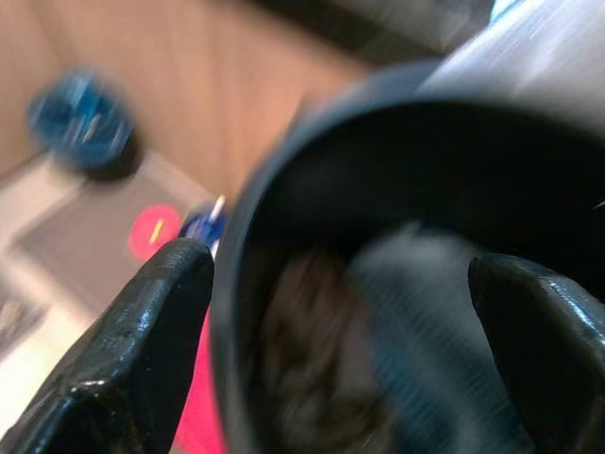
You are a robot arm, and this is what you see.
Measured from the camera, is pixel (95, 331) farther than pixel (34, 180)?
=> No
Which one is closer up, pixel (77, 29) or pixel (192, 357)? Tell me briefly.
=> Should be pixel (192, 357).
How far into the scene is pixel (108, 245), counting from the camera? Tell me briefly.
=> About 92.5 cm.
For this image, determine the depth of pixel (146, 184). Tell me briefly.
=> 101.2 cm.
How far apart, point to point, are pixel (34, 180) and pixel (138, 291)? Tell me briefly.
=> Around 114.8 cm.
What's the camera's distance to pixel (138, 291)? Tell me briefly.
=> I'd say 7.0 cm.
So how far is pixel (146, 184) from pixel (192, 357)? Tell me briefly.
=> That's roughly 102.5 cm.
